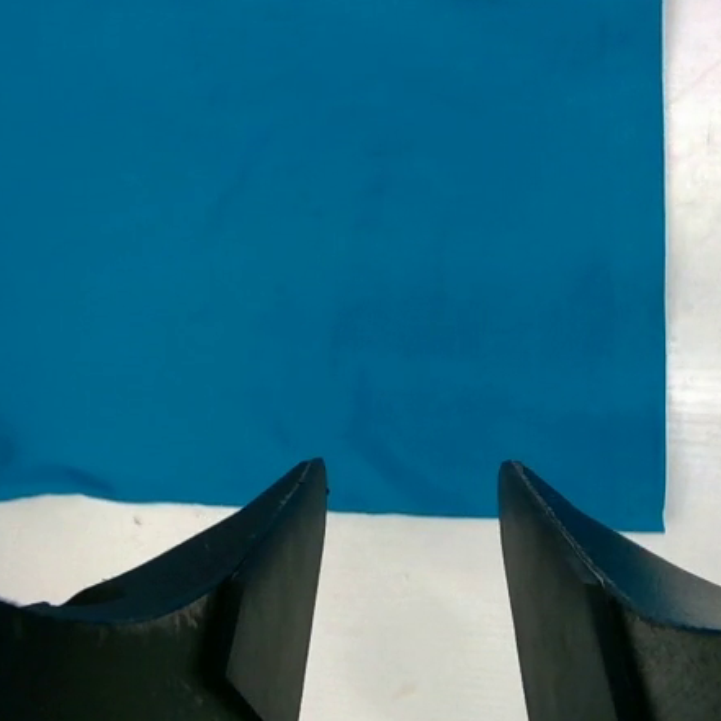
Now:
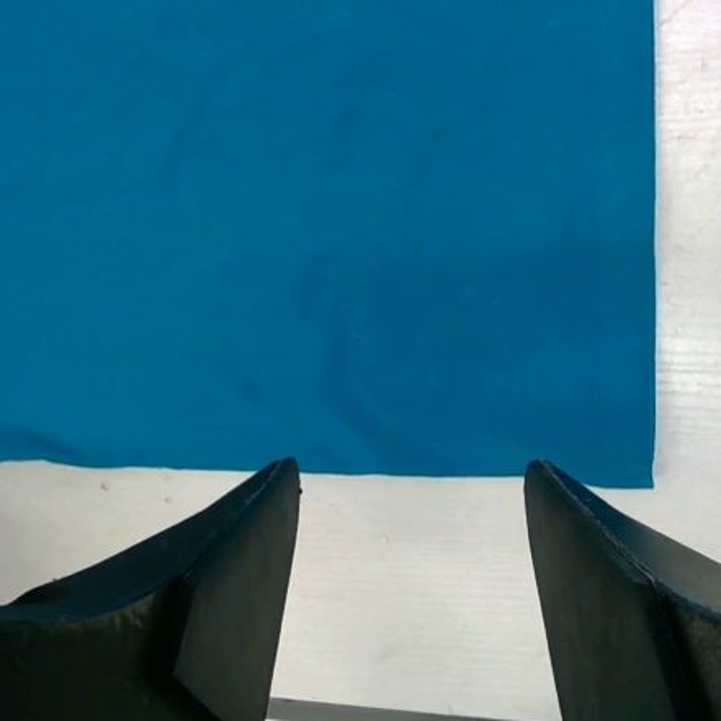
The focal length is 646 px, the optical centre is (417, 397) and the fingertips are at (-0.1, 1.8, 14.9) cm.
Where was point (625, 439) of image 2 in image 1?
[637, 481]
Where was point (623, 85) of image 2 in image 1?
[635, 157]
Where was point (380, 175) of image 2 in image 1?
[407, 236]
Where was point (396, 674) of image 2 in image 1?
[412, 710]
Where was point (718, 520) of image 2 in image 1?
out of view
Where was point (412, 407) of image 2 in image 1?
[432, 450]
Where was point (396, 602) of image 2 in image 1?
[414, 639]
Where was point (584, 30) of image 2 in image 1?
[599, 107]
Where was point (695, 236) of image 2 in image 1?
[703, 295]
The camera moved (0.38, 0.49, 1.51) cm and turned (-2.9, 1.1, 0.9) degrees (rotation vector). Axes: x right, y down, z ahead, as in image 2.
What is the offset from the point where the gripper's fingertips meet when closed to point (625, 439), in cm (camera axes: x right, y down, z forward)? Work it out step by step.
In image 1: (637, 481)
Lens distortion: small
With the camera's turn undone = (637, 481) rotated by (2.9, -1.1, -0.9) degrees = (623, 444)
Shift in y = 444 - 439 = 5 px, too small to triangulate
Depth: about 26.1 cm
Right of the camera = (x - centre x) * depth / focal length = (625 - 417) * 26.1 / 646 = 8.4 cm
Down from the camera = (y - centre y) * depth / focal length = (439 - 397) * 26.1 / 646 = 1.7 cm
Offset = (right, down, depth) - fingertips = (8.4, 1.7, 26.1) - (-0.1, 1.8, 14.9) = (8.5, -0.1, 11.2) cm
Between the fingers? no
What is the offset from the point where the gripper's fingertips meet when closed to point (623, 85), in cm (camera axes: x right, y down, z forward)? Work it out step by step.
In image 1: (635, 157)
Lens distortion: small
With the camera's turn undone = (635, 157) rotated by (2.9, -1.1, -0.9) degrees = (621, 117)
Shift in y = 117 - 85 = 32 px
Pixels from centre = 117 - 397 = -280 px
Depth = (focal length * move down - pixels from centre * move ahead) / shift = (646 * 0.49 - (-280) * 1.51) / 32 = (316.54 - (-422.8)) / 32 = 739.34 / 32 = 23.1 cm
Right of the camera: about 7.5 cm
Down from the camera: about -11.3 cm
Offset = (right, down, depth) - fingertips = (7.5, -11.3, 23.1) - (-0.1, 1.8, 14.9) = (7.6, -13.1, 8.2) cm
Between the fingers? no
